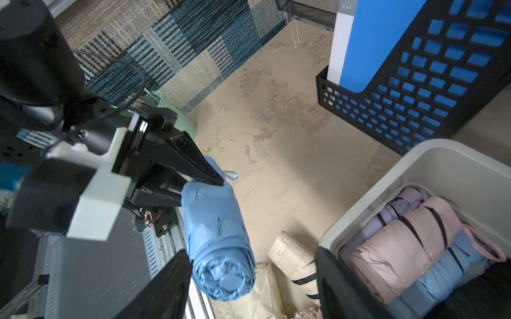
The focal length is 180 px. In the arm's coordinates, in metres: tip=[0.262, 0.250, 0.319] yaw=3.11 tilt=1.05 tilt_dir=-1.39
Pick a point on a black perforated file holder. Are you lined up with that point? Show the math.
Black perforated file holder: pixel (442, 73)
Spot straight below the gripper: (304, 271)
Error right in the picture ≈ 0.203 m
Error up in the picture ≈ 0.189 m
Picture right, in the arm's axes = (cos(yaw), sin(yaw)) = (cos(3.11), sin(3.11)) = (-1.000, 0.032)
Picture up, in the arm's axes = (-sin(yaw), cos(yaw)) = (-0.032, -1.000)
Move = error right · picture right + error up · picture up = 0.203 · (-1.000, 0.032) + 0.189 · (-0.032, -1.000) = (-0.209, -0.183) m
Target = tip + move = (0.262, 0.250) + (-0.209, -0.183) = (0.053, 0.067) m
Distance to move = √((-0.209)² + (-0.183)²) = 0.278 m
Lined up (within 0.02 m)? 0.278 ≥ 0.02, so no
